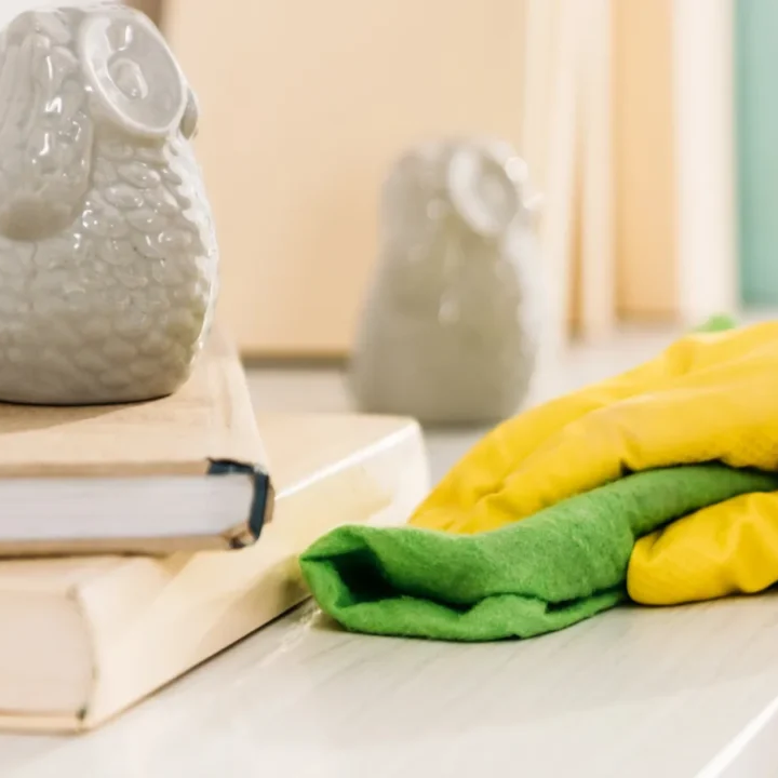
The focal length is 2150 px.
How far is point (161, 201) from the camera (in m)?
0.627
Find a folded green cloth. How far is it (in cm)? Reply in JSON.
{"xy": [560, 564], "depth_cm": 61.5}
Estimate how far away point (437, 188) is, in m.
0.930
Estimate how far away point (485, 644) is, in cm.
60.3
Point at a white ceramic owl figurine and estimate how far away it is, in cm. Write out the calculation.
Position in the image: (452, 289)
Edge pixels: (436, 421), (471, 142)
Size in pixels = √((471 − 436)² + (421 − 142)²) = 281 px
Actual size ≈ 12.3 cm
Distance = focal length × actual size / size in pixels = 2150 × 12.3 / 281 = 94.1 cm
